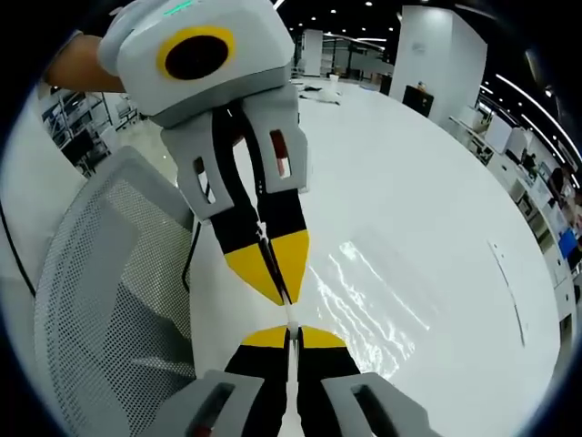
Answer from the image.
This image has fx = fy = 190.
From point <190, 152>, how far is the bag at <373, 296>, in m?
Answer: 0.230 m
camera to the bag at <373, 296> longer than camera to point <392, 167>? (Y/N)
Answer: N
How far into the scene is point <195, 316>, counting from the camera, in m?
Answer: 0.187 m
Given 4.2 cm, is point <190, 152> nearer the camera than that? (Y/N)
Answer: N
